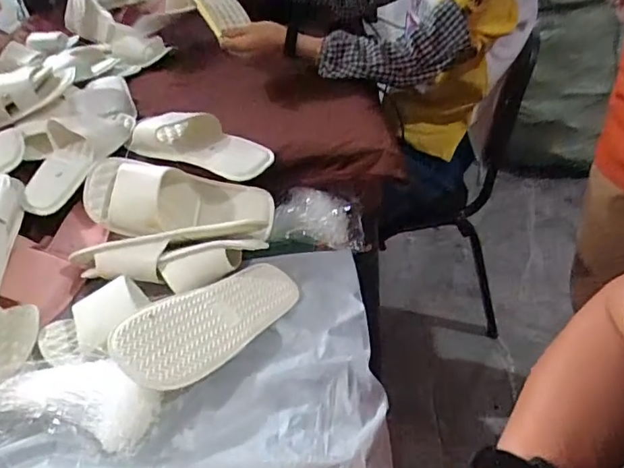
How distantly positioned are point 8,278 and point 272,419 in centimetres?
53.3

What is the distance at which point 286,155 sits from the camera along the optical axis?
765 millimetres

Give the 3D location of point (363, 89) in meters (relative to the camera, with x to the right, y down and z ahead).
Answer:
(0.099, -0.280, 1.009)

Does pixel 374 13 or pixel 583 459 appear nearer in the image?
pixel 583 459

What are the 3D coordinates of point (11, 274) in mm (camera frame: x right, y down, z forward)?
(-465, 62, 809)

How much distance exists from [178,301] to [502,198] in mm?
1552

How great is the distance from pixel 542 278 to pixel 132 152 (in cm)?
147.4

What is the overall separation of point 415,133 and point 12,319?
85.5cm

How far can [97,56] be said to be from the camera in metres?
1.164

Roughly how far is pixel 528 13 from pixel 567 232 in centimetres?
100.0

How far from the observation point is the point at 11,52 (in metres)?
1.158

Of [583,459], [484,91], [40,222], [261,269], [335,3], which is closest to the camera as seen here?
[583,459]

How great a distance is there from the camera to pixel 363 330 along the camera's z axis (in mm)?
625

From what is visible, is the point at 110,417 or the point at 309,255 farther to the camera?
the point at 309,255

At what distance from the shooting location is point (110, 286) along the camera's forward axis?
63.7 cm

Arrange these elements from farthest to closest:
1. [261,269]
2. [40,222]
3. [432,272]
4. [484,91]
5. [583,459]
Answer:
[432,272] → [484,91] → [40,222] → [261,269] → [583,459]

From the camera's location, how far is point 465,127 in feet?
3.785

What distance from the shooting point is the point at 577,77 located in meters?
1.641

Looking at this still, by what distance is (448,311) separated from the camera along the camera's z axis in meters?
1.534

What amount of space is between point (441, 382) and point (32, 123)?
3.599 feet

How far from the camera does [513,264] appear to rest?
180.9 cm

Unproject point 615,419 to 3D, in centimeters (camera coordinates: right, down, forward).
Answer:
(20.2, 12.4, 34.7)

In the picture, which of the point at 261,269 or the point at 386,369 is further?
the point at 386,369
